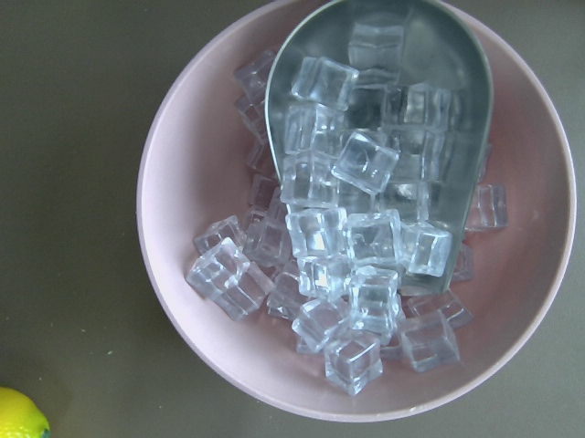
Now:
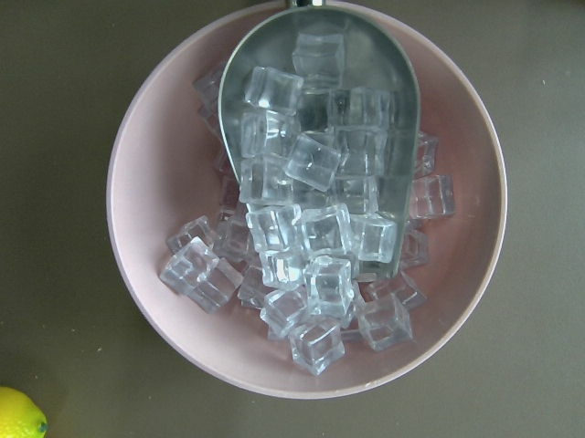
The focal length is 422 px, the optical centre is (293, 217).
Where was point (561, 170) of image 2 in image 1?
out of view
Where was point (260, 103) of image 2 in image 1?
[312, 96]
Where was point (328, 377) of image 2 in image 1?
[365, 398]
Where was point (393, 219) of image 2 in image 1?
[447, 229]
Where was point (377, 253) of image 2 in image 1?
[426, 265]
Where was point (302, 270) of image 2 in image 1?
[343, 279]
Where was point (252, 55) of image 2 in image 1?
[303, 44]
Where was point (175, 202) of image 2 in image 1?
[204, 199]
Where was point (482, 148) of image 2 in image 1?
[547, 157]
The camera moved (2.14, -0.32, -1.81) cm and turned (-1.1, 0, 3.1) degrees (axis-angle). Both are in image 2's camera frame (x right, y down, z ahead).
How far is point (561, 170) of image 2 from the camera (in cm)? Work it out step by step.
Match in image 1: out of view, so can't triangulate
Depth ≈ 30.3 cm
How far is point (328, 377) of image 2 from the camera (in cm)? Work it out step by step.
Match in image 1: (365, 398)
Lens distortion: small
Corrected for the turn = (365, 398) rotated by (1.1, 0, -3.1) degrees = (374, 384)
Shift in x = 374 − 328 = 46 px
Pixels from centre = 374 − 293 = 81 px
Depth = (focal length × move right − pixels from centre × move ahead) / shift = (422 × 2.14 − 81 × (-1.81)) / 46 = (903.08 − (-146.61)) / 46 = 1049.69 / 46 = 22.8 cm
